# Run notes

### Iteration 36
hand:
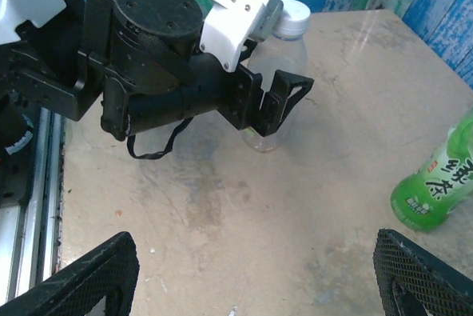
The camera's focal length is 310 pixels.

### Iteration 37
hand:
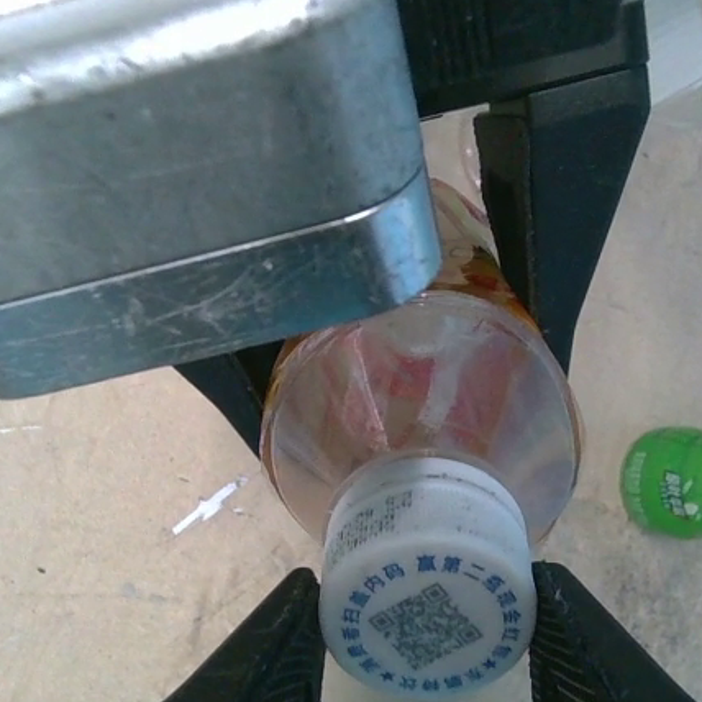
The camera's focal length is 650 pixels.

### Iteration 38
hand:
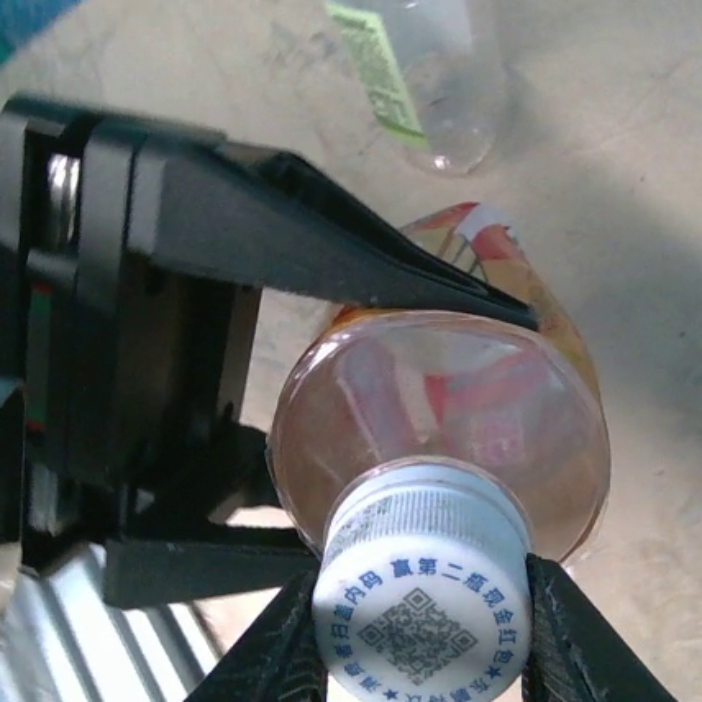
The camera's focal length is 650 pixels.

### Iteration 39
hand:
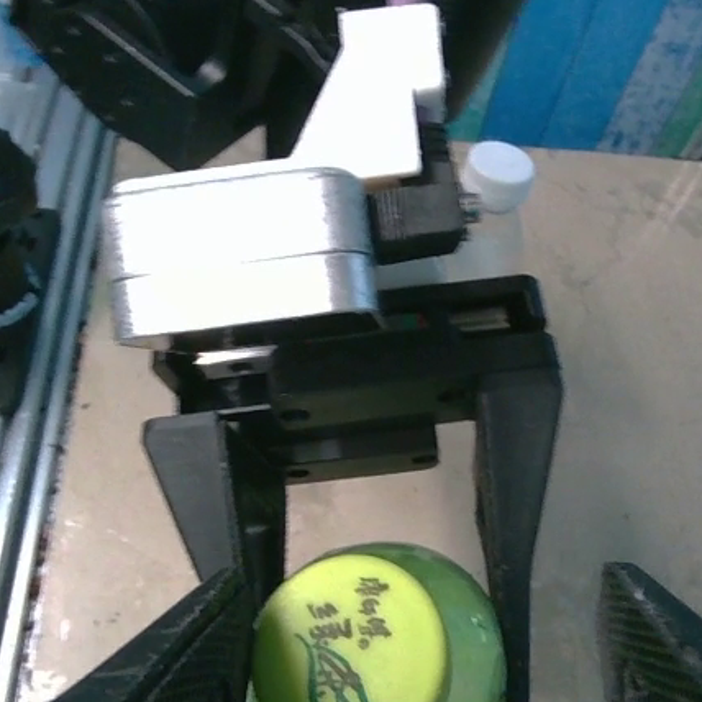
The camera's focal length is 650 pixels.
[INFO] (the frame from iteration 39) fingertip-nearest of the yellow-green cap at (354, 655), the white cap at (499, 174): yellow-green cap
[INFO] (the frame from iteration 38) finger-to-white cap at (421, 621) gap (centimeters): 1.3
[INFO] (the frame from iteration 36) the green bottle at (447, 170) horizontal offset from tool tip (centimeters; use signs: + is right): 19.8
